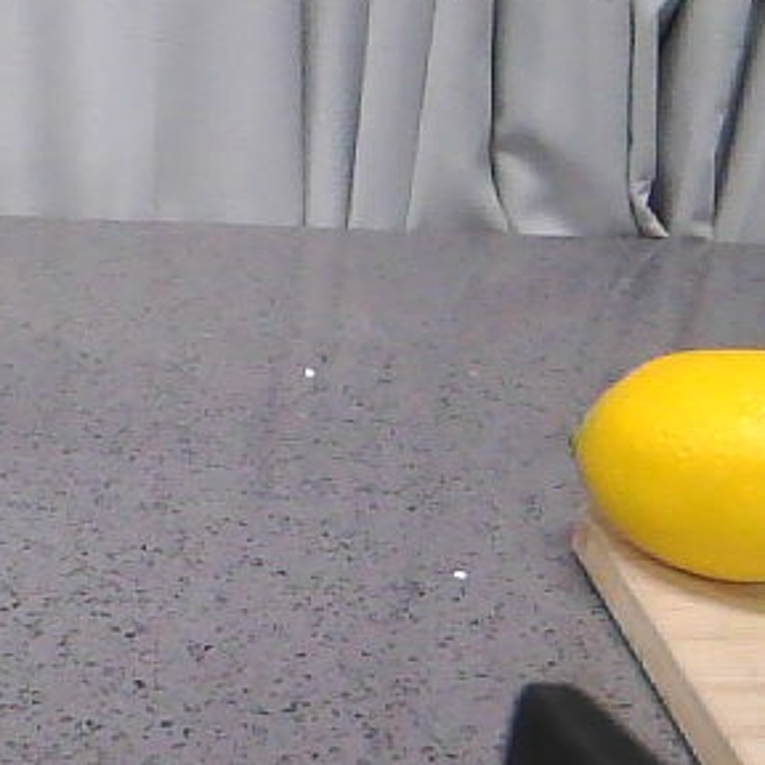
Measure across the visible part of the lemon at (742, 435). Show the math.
True size ≈ 6.4 cm
Opposite edges: (742, 351), (742, 580)
Apparent size = 580 - 351 = 229 px
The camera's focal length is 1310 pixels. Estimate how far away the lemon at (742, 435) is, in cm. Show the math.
Distance from the camera = focal length × true size / apparent size = 1310 × 6.4 / 229 = 36.6 cm
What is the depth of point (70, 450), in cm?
48.5
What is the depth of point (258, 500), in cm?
45.7
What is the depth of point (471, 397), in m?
0.54
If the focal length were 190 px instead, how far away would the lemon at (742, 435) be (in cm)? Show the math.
Distance from the camera = focal length × true size / apparent size = 190 × 6.4 / 229 = 5.3 cm
